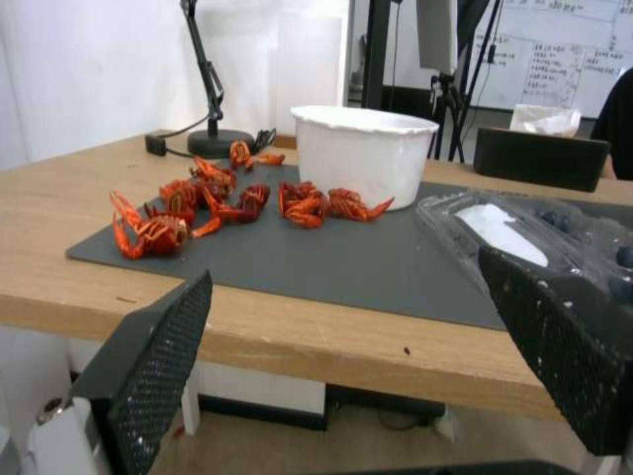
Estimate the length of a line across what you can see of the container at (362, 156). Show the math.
Physical size ≈ 18.1 cm
Edges: (297, 146), (423, 167)
Size in the image = √((423 - 297)² + (167 - 146)²) = 128 px
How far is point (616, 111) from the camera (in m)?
1.600
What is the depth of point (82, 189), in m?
0.452
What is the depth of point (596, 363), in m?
0.070
